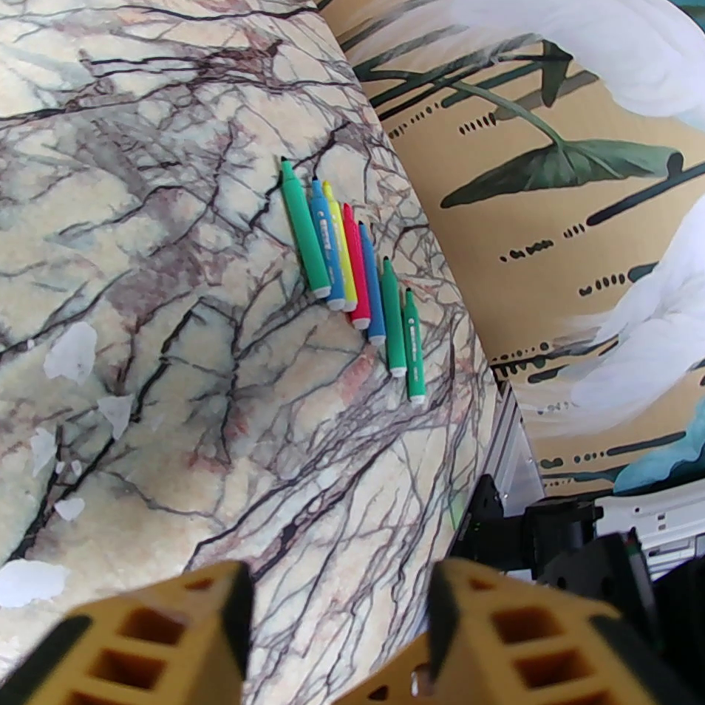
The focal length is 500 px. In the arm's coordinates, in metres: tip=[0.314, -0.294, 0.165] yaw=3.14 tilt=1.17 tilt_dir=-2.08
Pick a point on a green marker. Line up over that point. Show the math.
Green marker: pixel (390, 284)
Going straight down, the gripper lands at: (58, 541)
Offset right in the image ≈ 0.265 m
Offset up in the image ≈ 0.252 m
Image right, in the arm's axes = (cos(yaw), sin(yaw)) = (cos(3.14), sin(3.14)) = (-1.000, 0.002)
Image up, in the arm's axes = (-sin(yaw), cos(yaw)) = (-0.002, -1.000)
Move = offset right × image right + offset up × image up = 0.265 × (-1.000, 0.002) + 0.252 × (-0.002, -1.000) = (-0.266, -0.251) m
New position = tip + move = (0.314, -0.294) + (-0.266, -0.251) = (0.048, -0.545) m
Length of the move = √((-0.266)² + (-0.251)²) = 0.366 m
Lined up before moving (within 0.02 m)? 0.366 ≥ 0.02, so no
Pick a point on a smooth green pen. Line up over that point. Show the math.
Smooth green pen: pixel (413, 329)
Going straight down, the gripper lands at: (58, 541)
Offset right in the image ≈ 0.306 m
Offset up in the image ≈ 0.222 m
Image right, in the arm's axes = (cos(yaw), sin(yaw)) = (cos(3.14), sin(3.14)) = (-1.000, 0.002)
Image up, in the arm's axes = (-sin(yaw), cos(yaw)) = (-0.002, -1.000)
Move = offset right × image right + offset up × image up = 0.306 × (-1.000, 0.002) + 0.222 × (-0.002, -1.000) = (-0.306, -0.221) m
New position = tip + move = (0.314, -0.294) + (-0.306, -0.221) = (0.008, -0.515) m
Length of the move = √((-0.306)² + (-0.221)²) = 0.377 m
Lined up before moving (within 0.02 m)? 0.377 ≥ 0.02, so no
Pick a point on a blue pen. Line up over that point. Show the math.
Blue pen: pixel (377, 321)
Going straight down, the gripper lands at: (58, 541)
Offset right in the image ≈ 0.241 m
Offset up in the image ≈ 0.203 m
Image right, in the arm's axes = (cos(yaw), sin(yaw)) = (cos(3.14), sin(3.14)) = (-1.000, 0.002)
Image up, in the arm's axes = (-sin(yaw), cos(yaw)) = (-0.002, -1.000)
Move = offset right × image right + offset up × image up = 0.241 × (-1.000, 0.002) + 0.203 × (-0.002, -1.000) = (-0.241, -0.203) m
New position = tip + move = (0.314, -0.294) + (-0.241, -0.203) = (0.073, -0.497) m
Length of the move = √((-0.241)² + (-0.203)²) = 0.315 m
Lined up before moving (within 0.02 m)? 0.315 ≥ 0.02, so no
